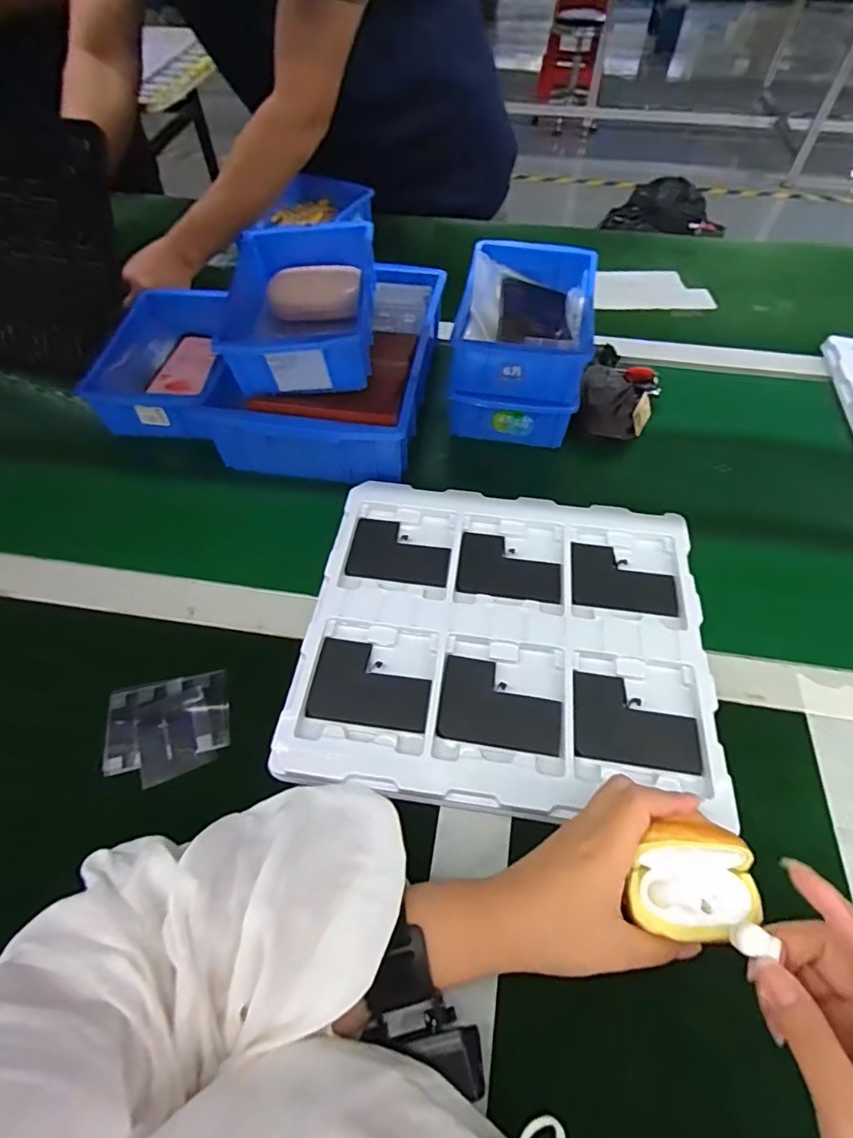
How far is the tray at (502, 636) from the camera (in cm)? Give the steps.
Edges: (268, 757), (725, 757)
Physical size ≈ 38.6 cm
Size in the image = 725 - 268 = 457 px
Focal length ≈ 530 px
Distance from the camera = focal length · physical size / size in the image = 530 · 38.6 / 457 = 44.8 cm
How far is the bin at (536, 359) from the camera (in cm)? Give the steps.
Edges: (523, 241), (523, 403)
Physical size ≈ 17.3 cm
Size in the image = 403 - 241 = 162 px
Distance from the camera = focal length · physical size / size in the image = 530 · 17.3 / 162 = 56.6 cm
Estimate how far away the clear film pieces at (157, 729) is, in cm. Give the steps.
Edges: (105, 729), (230, 729)
Physical size ≈ 9.8 cm
Size in the image = 230 - 105 = 125 px
Distance from the camera = focal length · physical size / size in the image = 530 · 9.8 / 125 = 41.6 cm
